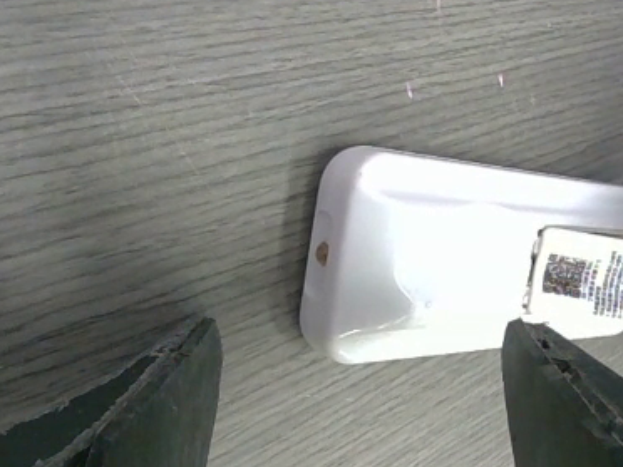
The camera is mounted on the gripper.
### I want the one farther from the camera, point x=489, y=461 or point x=344, y=82.
Point x=489, y=461

### What's the z-distance of point x=593, y=67 from the camera?
219 millimetres

### What's the depth of point x=163, y=235 in this frame?
145 millimetres

### the depth at point x=121, y=158?
136 millimetres

